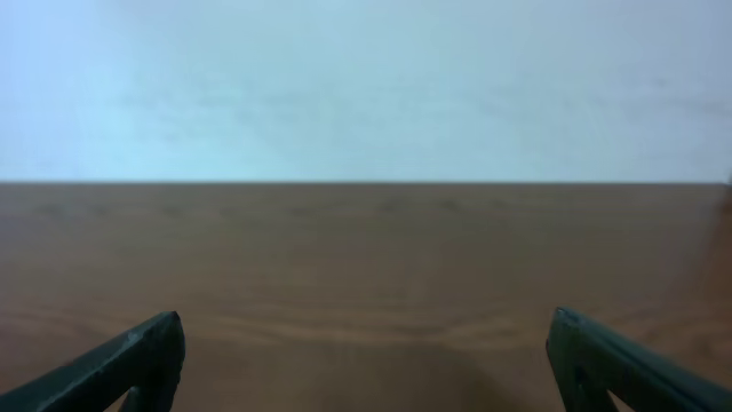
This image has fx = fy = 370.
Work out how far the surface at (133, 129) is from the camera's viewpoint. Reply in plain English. Depth: 60.6cm.
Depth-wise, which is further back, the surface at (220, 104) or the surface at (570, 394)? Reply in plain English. Farther: the surface at (220, 104)
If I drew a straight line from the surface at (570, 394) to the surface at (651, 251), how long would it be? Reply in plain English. Estimated: 45.6cm.
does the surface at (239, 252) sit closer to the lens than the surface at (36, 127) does Yes
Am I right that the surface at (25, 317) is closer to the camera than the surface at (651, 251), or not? Yes
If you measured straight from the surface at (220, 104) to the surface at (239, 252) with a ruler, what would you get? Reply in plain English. Approximately 25.5cm.
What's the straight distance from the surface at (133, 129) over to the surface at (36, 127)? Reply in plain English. Just about 17.3cm.
